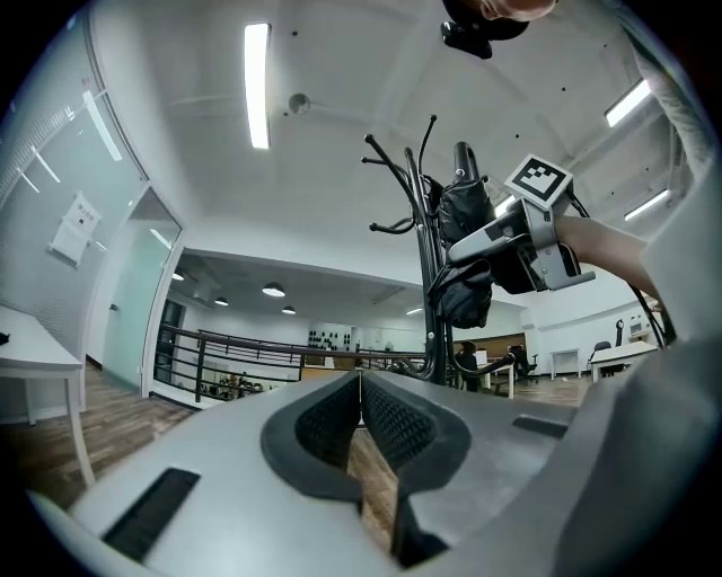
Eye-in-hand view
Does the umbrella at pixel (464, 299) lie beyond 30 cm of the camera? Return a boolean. false
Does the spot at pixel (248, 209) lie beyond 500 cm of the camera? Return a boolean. false
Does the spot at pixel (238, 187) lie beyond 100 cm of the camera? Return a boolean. true
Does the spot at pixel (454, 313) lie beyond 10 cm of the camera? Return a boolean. true
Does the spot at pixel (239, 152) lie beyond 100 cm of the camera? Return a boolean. true
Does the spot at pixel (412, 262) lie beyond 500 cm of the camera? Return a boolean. false
